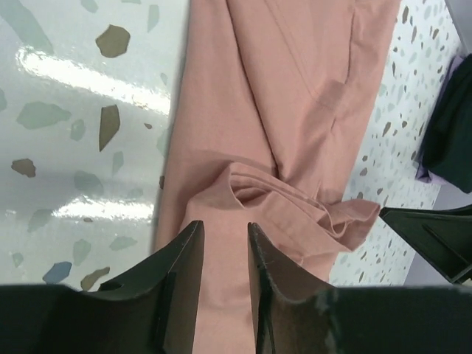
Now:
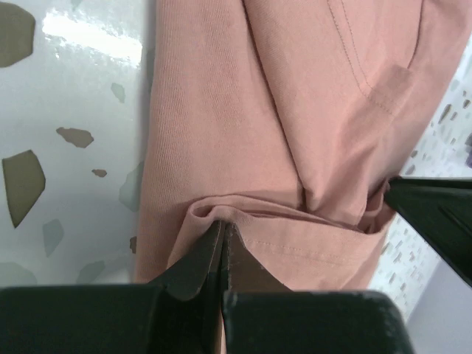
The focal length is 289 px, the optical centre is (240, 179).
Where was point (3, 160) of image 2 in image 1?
[102, 108]
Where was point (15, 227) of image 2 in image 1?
[100, 151]
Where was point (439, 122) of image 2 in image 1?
[383, 136]
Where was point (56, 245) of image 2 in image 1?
[118, 170]
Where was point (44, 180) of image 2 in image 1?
[119, 124]
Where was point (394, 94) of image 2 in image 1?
[335, 100]
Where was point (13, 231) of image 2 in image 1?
[98, 153]
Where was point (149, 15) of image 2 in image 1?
[183, 38]
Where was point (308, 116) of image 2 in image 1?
[276, 107]
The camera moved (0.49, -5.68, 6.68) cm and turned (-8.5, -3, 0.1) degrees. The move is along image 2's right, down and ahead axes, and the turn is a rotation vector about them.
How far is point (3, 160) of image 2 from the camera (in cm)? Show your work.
Same point in image 1: (102, 108)
Lens distortion: small
Without the rotation = (102, 108) rotated by (8.5, 3, -0.1) degrees = (114, 63)
Disparity in x = 114 - 3 = 111 px
Pixels from centre = 114 - 240 = -126 px
Depth = (focal length · move right - pixels from centre · move ahead) / disparity = (289 · 0.49 - (-126) · 6.68) / 111 = (141.61 - (-841.68)) / 111 = 983.29 / 111 = 8.9 cm
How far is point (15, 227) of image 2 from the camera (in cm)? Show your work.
Same point in image 1: (100, 151)
Lens distortion: small
Without the rotation = (100, 151) rotated by (8.5, 3, -0.1) degrees = (115, 108)
Disparity in y = 108 - 227 = -119 px
Pixels from centre = 108 - 179 = -71 px
Depth = (focal length · move down - pixels from centre · move ahead) / disparity = (289 · (-5.68) - (-71) · 6.68) / (-119) = (-1641.52 - (-474.28)) / (-119) = -1167.24 / (-119) = 9.8 cm
